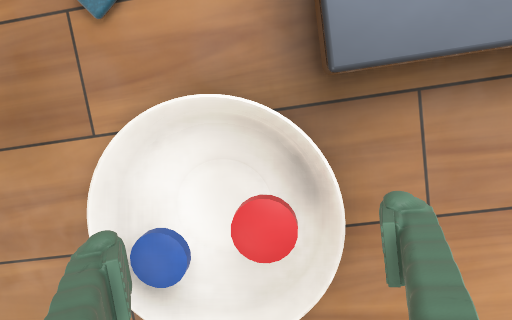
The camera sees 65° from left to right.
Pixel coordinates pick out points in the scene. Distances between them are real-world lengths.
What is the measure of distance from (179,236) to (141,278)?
3.9 cm

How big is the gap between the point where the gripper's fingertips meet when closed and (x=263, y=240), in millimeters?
29

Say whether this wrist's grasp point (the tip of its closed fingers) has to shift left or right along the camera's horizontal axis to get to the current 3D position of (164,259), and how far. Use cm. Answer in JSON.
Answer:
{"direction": "left", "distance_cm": 6.0}

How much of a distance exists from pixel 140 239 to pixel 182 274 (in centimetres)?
3.7

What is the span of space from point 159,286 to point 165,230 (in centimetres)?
3.9

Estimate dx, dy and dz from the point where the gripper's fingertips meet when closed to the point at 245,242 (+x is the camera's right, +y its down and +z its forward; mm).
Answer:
(-6, 5, 29)

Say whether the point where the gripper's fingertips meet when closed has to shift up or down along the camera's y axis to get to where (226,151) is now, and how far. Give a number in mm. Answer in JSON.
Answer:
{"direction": "up", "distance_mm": 55}

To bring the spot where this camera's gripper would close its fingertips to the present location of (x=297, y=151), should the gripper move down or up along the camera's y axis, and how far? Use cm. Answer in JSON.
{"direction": "up", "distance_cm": 5.4}

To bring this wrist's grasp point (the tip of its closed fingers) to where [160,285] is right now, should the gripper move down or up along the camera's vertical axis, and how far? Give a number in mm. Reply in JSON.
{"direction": "down", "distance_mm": 37}

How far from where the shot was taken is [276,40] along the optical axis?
0.302 m

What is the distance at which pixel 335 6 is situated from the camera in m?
0.239

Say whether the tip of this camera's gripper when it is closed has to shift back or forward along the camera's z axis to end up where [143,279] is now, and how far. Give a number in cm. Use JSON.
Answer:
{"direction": "forward", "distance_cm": 4.4}

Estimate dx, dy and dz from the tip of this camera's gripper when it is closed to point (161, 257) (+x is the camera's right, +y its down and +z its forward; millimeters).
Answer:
(-62, 17, 38)

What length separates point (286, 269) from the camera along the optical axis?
1.026 ft

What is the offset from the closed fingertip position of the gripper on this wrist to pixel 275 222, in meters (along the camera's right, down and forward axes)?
(0.013, -0.009, 0.025)

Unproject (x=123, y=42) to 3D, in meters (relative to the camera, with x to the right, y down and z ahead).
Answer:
(-0.104, -0.092, 0.313)

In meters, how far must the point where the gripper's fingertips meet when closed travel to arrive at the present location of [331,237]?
0.073

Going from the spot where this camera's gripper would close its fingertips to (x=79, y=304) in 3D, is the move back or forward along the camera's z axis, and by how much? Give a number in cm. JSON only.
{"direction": "back", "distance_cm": 7.8}

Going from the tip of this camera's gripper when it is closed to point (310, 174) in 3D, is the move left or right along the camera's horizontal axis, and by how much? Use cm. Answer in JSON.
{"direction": "right", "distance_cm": 4.1}

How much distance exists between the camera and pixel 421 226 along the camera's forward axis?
180mm
